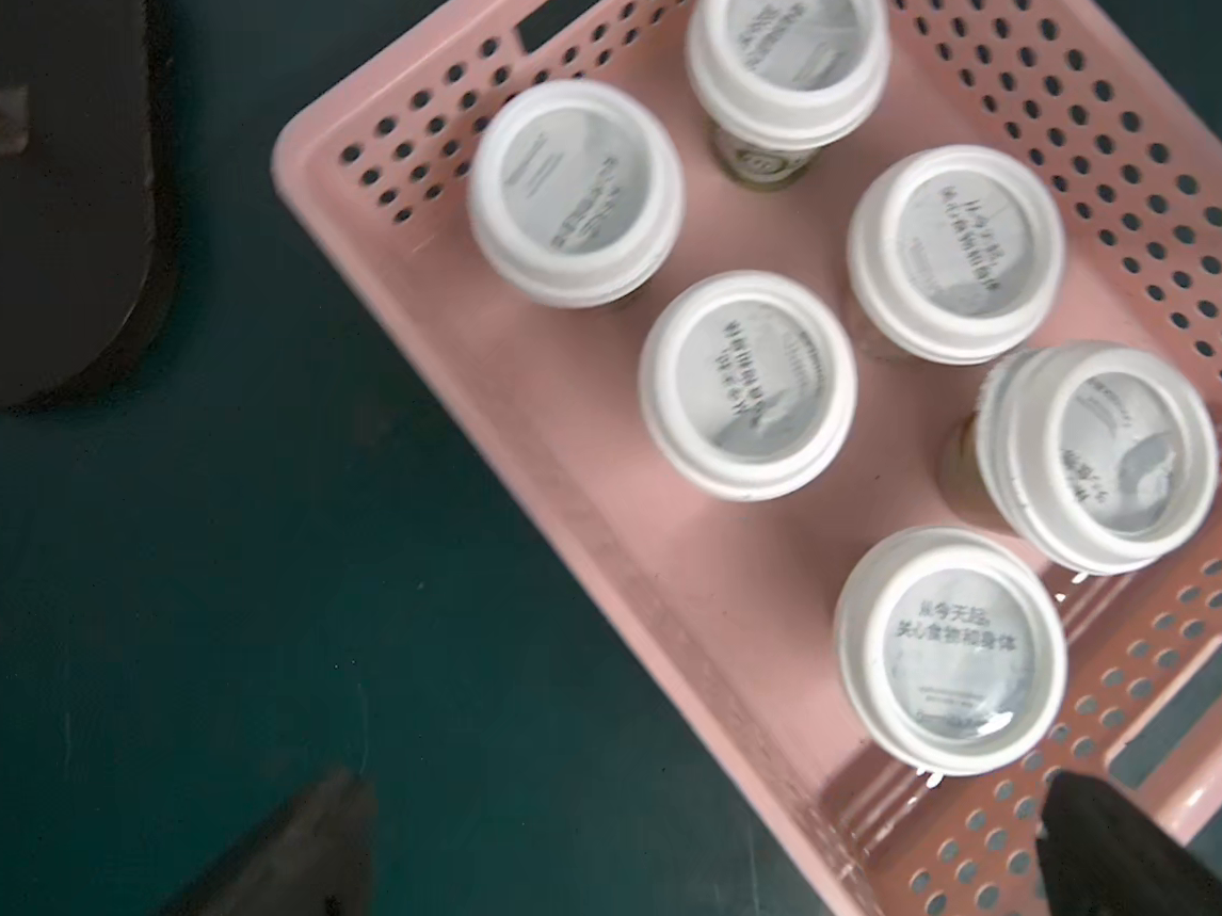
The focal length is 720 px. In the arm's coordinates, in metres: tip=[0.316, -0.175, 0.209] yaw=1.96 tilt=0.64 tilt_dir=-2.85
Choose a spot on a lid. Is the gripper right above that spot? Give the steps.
Lid: pixel (958, 252)
Going straight down, the gripper lands at: (682, 665)
Error right in the picture ≈ 0.094 m
Error up in the picture ≈ 0.125 m
Picture right, in the arm's axes = (cos(yaw), sin(yaw)) = (cos(1.96), sin(1.96)) = (-0.379, 0.925)
Picture up, in the arm's axes = (-sin(yaw), cos(yaw)) = (-0.925, -0.379)
Move = error right * picture right + error up * picture up = 0.094 * (-0.379, 0.925) + 0.125 * (-0.925, -0.379) = (-0.151, 0.040) m
Target = tip + move = (0.316, -0.175) + (-0.151, 0.040) = (0.165, -0.135) m
Length of the move = sqrt((-0.151)^2 + 0.040^2) = 0.156 m
Lined up (within 0.02 m)? 0.156 >= 0.02, so no
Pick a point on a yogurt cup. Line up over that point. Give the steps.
Yogurt cup: pixel (574, 198)
Going straight down, the gripper lands at: (682, 665)
Error right in the picture ≈ -0.035 m
Error up in the picture ≈ 0.138 m
Picture right, in the arm's axes = (cos(yaw), sin(yaw)) = (cos(1.96), sin(1.96)) = (-0.379, 0.925)
Picture up, in the arm's axes = (-sin(yaw), cos(yaw)) = (-0.925, -0.379)
Move = error right * picture right + error up * picture up = -0.035 * (-0.379, 0.925) + 0.138 * (-0.925, -0.379) = (-0.114, -0.085) m
Target = tip + move = (0.316, -0.175) + (-0.114, -0.085) = (0.202, -0.260) m
Length of the move = sqrt((-0.114)^2 + (-0.085)^2) = 0.142 m
Lined up before moving (within 0.02 m)? 0.142 >= 0.02, so no
